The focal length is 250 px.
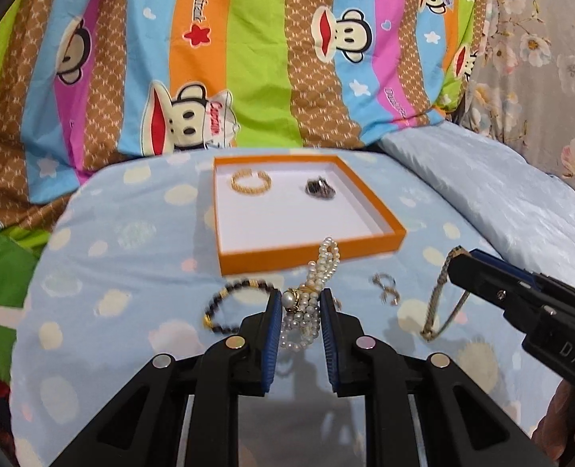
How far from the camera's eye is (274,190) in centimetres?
35.3

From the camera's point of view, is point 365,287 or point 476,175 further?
point 476,175

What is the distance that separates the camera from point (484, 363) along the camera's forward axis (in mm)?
166

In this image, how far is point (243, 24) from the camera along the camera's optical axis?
1.397ft

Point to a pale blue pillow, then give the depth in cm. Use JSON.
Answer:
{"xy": [500, 196], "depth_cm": 39.3}

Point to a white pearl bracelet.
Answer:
(323, 270)

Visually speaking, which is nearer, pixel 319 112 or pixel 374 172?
pixel 374 172

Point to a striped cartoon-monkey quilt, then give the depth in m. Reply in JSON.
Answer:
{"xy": [260, 72], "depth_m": 0.471}

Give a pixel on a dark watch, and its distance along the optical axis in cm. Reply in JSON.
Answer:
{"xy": [320, 188], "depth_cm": 34.6}

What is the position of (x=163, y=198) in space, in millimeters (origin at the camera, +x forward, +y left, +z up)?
(314, 175, 49)

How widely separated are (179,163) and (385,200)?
35.2cm

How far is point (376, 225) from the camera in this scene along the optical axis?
1.031ft

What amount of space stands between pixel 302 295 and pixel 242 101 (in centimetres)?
49.0

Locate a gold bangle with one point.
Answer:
(251, 182)

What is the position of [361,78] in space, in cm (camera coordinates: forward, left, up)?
(57.0, -20.3, 43.5)

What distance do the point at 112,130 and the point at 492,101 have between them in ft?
4.80

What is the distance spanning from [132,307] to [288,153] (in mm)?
378

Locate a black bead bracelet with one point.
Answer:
[226, 306]

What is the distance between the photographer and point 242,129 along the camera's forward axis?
50.3 centimetres

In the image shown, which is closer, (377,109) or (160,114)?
(160,114)

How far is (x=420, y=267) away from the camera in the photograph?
0.27m

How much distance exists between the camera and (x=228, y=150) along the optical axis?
0.44 meters

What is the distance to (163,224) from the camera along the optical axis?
0.28 m
